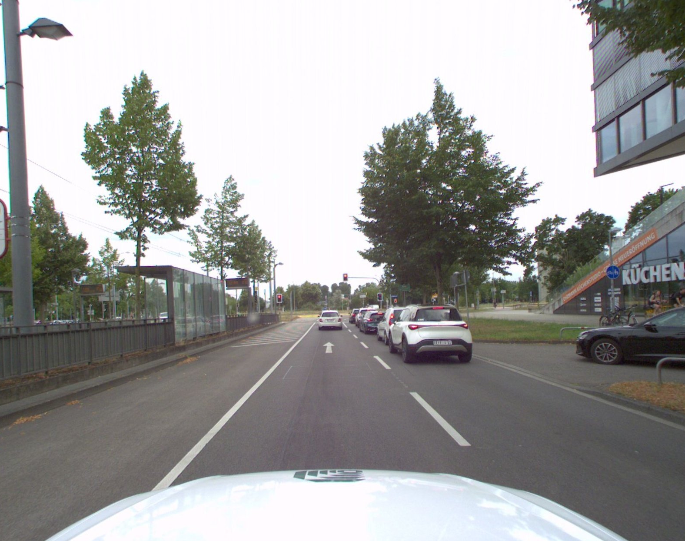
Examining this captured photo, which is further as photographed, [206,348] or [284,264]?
[284,264]

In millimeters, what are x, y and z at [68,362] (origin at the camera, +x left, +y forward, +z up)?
(5553, 8128, -1838)

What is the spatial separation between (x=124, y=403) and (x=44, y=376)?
193 cm

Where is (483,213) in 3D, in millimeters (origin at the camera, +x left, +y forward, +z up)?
(-7377, 22988, 2884)

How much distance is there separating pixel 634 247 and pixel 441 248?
582 inches

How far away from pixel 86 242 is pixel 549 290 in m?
74.4

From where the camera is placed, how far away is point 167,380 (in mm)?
9161

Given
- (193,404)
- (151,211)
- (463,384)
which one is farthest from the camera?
(151,211)

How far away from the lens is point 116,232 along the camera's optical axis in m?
13.1

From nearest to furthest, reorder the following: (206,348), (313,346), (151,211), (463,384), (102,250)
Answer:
(463,384) → (151,211) → (206,348) → (313,346) → (102,250)

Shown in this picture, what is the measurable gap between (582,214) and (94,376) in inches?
3268

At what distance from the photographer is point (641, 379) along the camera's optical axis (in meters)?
7.79

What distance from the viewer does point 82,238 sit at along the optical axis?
141ft

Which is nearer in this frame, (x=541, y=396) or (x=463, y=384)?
(x=541, y=396)

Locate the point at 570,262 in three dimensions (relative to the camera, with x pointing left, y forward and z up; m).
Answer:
(-38.36, 74.02, 1.12)

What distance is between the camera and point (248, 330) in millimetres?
26077

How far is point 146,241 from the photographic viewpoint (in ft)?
42.6

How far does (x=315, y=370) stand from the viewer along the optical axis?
10.3 m

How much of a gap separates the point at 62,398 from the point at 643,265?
30.7 m

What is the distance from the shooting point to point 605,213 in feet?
240

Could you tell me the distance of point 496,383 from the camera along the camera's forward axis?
821 cm

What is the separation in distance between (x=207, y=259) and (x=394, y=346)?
1246 centimetres

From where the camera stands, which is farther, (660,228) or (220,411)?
(660,228)
